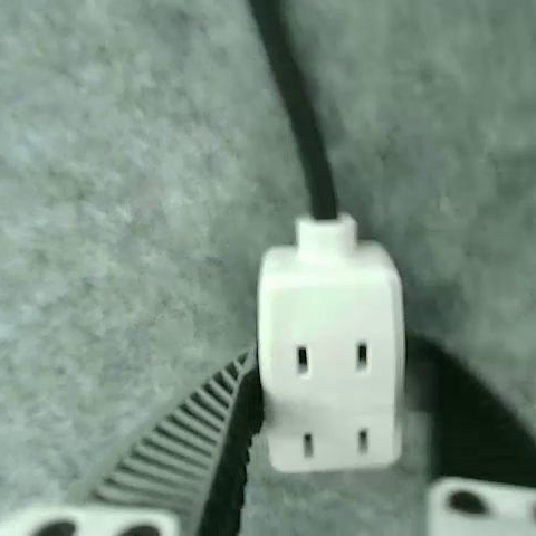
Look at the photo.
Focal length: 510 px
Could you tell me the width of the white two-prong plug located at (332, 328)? 0.028 m
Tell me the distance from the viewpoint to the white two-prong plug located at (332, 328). Close to 0.094 m.
